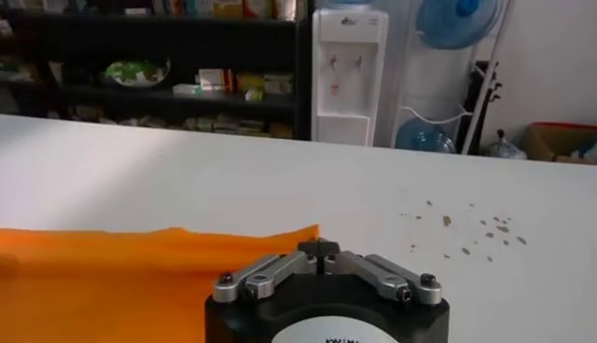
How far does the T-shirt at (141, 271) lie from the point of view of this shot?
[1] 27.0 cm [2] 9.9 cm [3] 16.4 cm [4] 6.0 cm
[1] 27.0 cm
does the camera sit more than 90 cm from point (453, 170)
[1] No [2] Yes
[1] No
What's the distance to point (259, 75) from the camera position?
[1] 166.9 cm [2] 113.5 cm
[1] 166.9 cm
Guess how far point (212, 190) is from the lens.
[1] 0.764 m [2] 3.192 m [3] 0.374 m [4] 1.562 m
[3] 0.374 m
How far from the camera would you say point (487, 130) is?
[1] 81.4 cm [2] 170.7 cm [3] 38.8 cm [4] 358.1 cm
[2] 170.7 cm
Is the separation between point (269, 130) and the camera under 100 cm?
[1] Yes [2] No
[2] No
